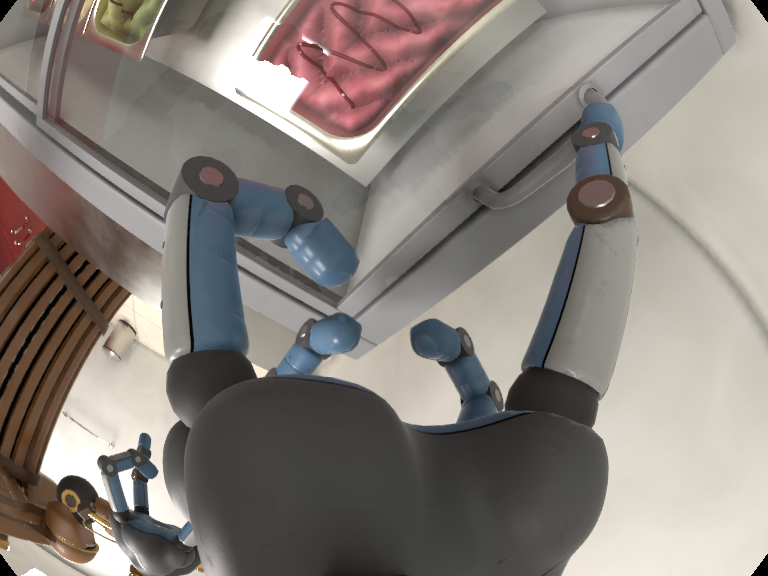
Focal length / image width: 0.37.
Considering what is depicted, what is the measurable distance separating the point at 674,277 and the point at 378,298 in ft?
2.51

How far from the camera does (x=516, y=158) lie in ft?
0.58

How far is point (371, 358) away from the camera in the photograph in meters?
1.51

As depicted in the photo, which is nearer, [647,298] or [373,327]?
[373,327]

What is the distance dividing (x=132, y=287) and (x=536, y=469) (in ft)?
1.77

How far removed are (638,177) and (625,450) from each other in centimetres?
76.6

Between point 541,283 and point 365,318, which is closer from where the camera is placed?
point 365,318

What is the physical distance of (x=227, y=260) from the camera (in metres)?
0.07

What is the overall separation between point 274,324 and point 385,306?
18.0 centimetres

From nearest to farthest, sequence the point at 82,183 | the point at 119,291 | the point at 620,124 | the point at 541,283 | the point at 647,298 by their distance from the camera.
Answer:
the point at 620,124 < the point at 82,183 < the point at 647,298 < the point at 119,291 < the point at 541,283

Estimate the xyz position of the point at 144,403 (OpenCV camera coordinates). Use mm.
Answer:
(-2347, 1132, 1882)

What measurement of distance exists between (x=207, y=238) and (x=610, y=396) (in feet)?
2.54

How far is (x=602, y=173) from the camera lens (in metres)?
0.07

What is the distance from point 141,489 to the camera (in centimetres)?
21.3

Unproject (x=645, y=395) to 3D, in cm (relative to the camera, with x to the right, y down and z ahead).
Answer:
(59.2, 24.3, 40.7)

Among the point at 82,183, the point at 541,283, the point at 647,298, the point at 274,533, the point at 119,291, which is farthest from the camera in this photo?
the point at 541,283

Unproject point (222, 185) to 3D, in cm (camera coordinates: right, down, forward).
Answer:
(-5.1, -3.2, 7.4)

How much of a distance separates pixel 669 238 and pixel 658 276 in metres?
0.13

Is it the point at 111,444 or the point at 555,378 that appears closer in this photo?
the point at 555,378

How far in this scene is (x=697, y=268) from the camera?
0.38 metres

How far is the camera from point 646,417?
14.92 inches

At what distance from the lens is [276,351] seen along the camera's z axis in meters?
0.42

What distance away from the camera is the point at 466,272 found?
0.25m
